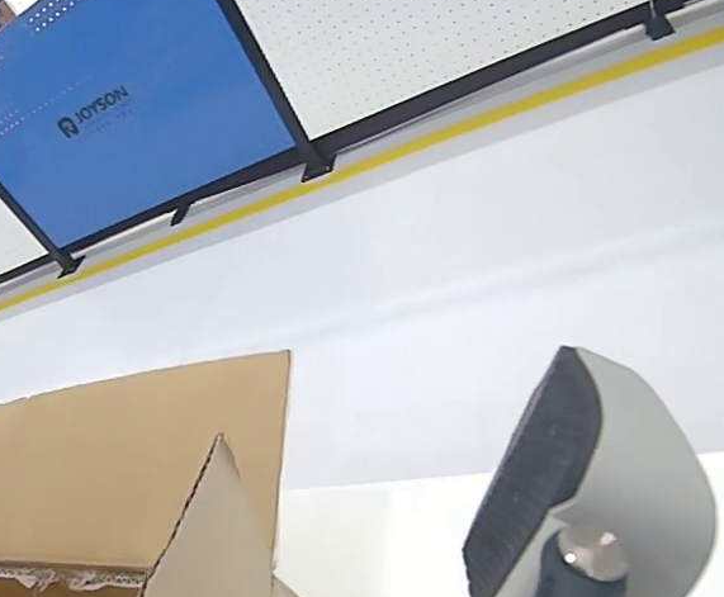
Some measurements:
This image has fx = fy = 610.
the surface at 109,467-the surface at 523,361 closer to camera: The surface at 109,467
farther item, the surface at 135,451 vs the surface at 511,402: The surface at 511,402
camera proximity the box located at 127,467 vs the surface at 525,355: The box located at 127,467
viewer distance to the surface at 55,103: 2.45 meters
